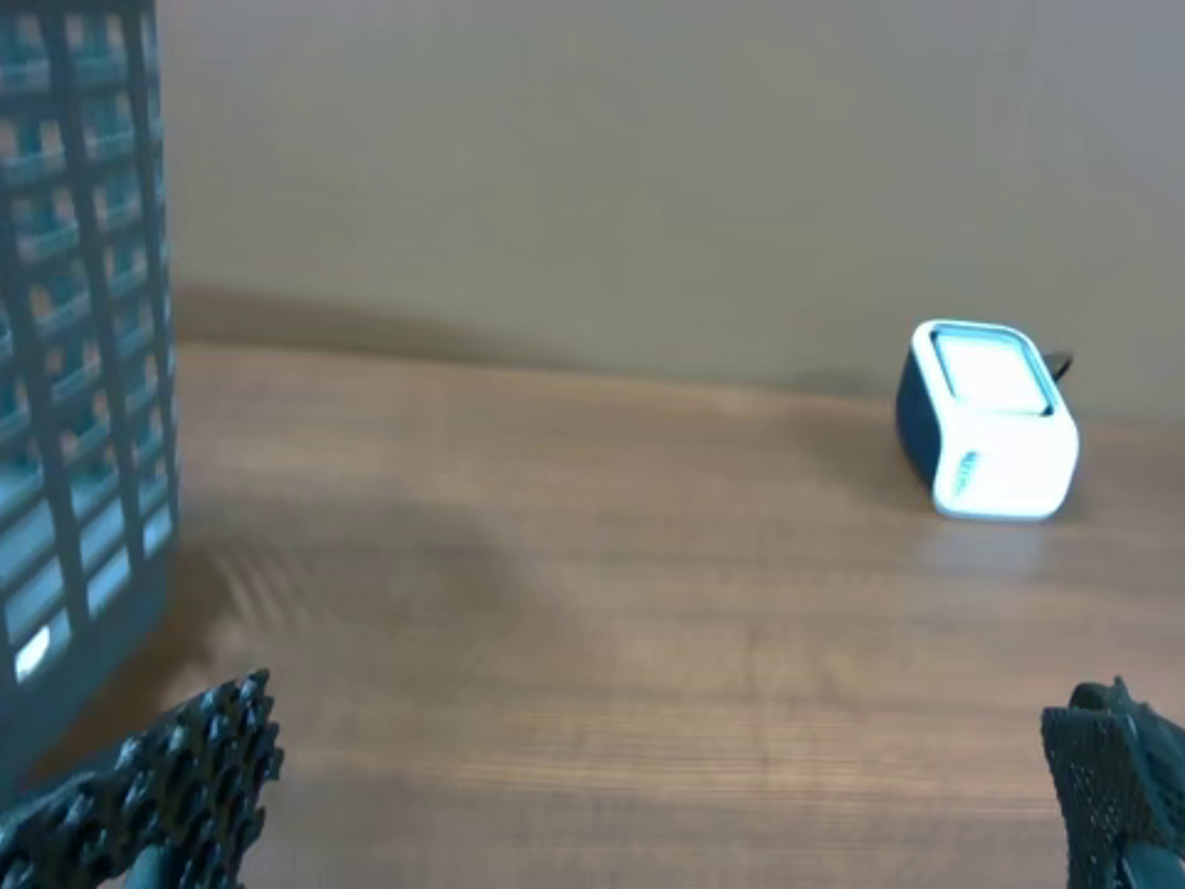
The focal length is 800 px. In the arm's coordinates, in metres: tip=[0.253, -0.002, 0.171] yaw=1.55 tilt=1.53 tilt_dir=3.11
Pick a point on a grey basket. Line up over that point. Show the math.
Grey basket: at (20, 295)
Where the gripper would land: below the picture
Error right in the picture ~ -0.183 m
Error up in the picture ~ 0.154 m
Picture right, in the arm's axes = (cos(yaw), sin(yaw)) = (cos(1.55), sin(1.55)) = (0.021, 1.000)
Picture up, in the arm's axes = (-sin(yaw), cos(yaw)) = (-1.000, 0.021)
Move = error right * picture right + error up * picture up = -0.183 * (0.021, 1.000) + 0.154 * (-1.000, 0.021) = (-0.158, -0.180) m
Target = tip + move = (0.253, -0.002) + (-0.158, -0.180) = (0.095, -0.182) m
Distance to move = sqrt((-0.158)**2 + (-0.180)**2) = 0.240 m
Lined up before the move (within 0.02 m)? 0.240 >= 0.02, so no
